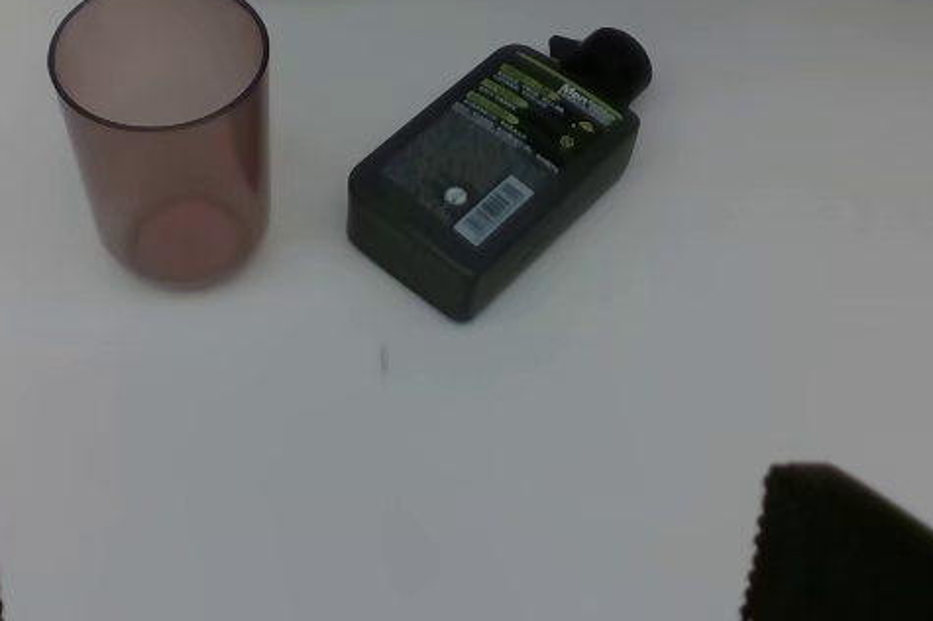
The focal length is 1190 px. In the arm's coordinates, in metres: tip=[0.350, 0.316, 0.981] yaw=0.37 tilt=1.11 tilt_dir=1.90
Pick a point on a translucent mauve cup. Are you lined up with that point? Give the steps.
Translucent mauve cup: at (164, 144)
Going straight down, the gripper lands: below the picture
Offset right in the picture ≈ -0.043 m
Offset up in the picture ≈ 0.195 m
Picture right, in the arm's axes = (cos(yaw), sin(yaw)) = (cos(0.37), sin(0.37)) = (0.932, 0.362)
Picture up, in the arm's axes = (-sin(yaw), cos(yaw)) = (-0.362, 0.932)
Move = offset right × picture right + offset up × picture up = -0.043 × (0.932, 0.362) + 0.195 × (-0.362, 0.932) = (-0.111, 0.166) m
Goal = tip + move = (0.350, 0.316) + (-0.111, 0.166) = (0.239, 0.482) m
Distance to move = √((-0.111)² + 0.166²) = 0.200 m
Lined up (within 0.02 m)? 0.200 ≥ 0.02, so no
